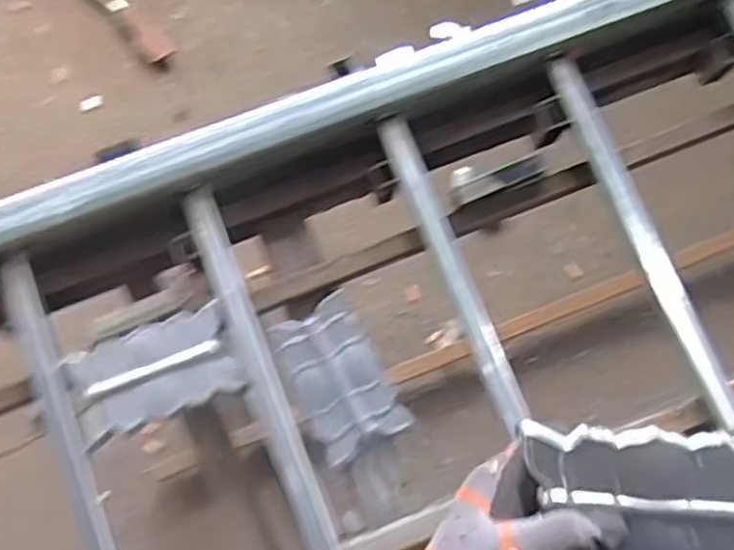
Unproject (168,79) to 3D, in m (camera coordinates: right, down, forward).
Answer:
(-0.432, -0.426, 1.677)

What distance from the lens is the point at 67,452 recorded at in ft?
2.050

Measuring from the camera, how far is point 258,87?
1675 mm

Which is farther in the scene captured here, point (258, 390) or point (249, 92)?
point (249, 92)

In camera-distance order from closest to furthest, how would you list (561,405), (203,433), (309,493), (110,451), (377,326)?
1. (309,493)
2. (203,433)
3. (561,405)
4. (110,451)
5. (377,326)

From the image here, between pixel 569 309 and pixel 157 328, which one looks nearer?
pixel 157 328

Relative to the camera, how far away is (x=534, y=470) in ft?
1.364

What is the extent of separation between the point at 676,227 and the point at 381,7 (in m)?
0.832

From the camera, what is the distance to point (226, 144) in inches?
26.38

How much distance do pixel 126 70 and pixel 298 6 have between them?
1.337ft

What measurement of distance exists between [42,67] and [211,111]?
1.278 ft

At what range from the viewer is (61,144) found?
169.4 centimetres

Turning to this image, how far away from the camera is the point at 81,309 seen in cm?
74.5

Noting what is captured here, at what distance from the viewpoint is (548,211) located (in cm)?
159.2

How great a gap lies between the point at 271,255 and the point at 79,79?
3.849ft

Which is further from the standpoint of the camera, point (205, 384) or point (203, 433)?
point (203, 433)

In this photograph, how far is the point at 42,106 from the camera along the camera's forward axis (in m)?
1.685

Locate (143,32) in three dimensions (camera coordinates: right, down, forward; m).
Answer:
(-0.488, -0.531, 1.684)

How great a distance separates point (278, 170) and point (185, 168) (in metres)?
0.080

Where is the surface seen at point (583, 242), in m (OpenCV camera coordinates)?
(0.433, -0.065, 1.536)

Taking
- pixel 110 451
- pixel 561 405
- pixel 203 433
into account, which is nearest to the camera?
pixel 203 433

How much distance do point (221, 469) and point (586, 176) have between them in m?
0.432

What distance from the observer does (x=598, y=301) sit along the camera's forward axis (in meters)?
1.469
